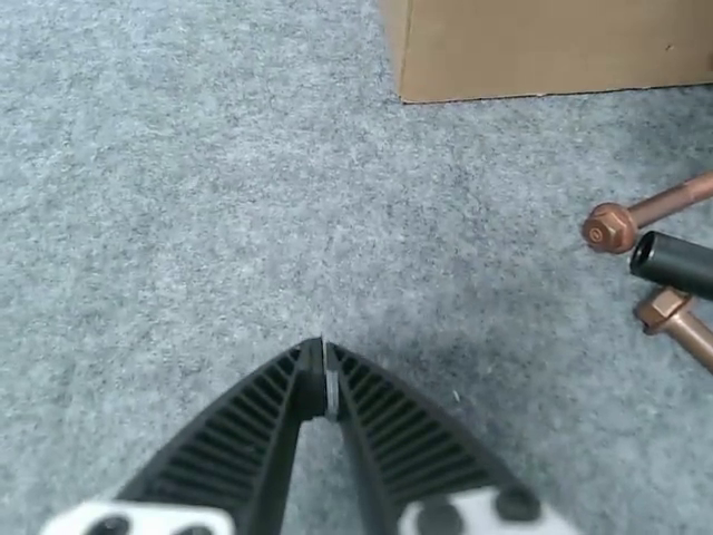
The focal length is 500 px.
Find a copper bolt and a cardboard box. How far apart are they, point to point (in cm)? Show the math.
Copper bolt: at (613, 225), depth ≈ 18.8 cm
Cardboard box: at (457, 49), depth ≈ 21.3 cm
Offset across the image ≈ 9.3 cm
Depth offset = 21.3 − 18.8 = 2.5 cm
Total distance = √(offset across the image² + depth offset²) = √(9.3² + 2.5²) = 9.6 cm
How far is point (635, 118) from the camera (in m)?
0.235
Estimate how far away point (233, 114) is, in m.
0.232
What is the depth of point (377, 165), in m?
0.220
